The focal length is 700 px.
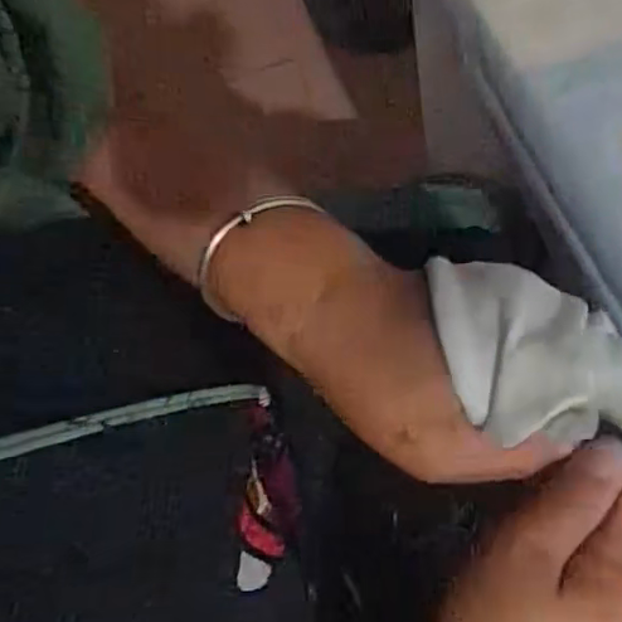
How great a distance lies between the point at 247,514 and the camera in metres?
0.240

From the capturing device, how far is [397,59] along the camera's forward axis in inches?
36.14

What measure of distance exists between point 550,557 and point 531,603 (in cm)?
1.5

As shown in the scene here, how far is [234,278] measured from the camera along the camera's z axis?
276 mm

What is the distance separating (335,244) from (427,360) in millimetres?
66

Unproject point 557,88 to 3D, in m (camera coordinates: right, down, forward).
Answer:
(0.130, -0.118, 0.350)

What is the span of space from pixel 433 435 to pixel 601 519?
0.064 m

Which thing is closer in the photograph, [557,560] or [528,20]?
[557,560]

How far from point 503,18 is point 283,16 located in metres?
0.641

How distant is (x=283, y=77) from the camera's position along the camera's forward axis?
3.328 feet

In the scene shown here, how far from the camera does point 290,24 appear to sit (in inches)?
37.46

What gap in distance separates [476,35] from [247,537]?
0.972 ft

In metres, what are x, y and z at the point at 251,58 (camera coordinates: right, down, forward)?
(-0.085, -0.371, 1.011)

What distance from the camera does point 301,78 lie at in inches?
39.65

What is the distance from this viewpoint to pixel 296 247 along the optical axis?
27.5 cm

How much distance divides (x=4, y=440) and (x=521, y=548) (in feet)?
0.524

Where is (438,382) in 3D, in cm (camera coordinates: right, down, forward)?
(4.3, 2.3, 23.1)

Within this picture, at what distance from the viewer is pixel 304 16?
0.935 meters

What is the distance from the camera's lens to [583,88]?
0.343 meters
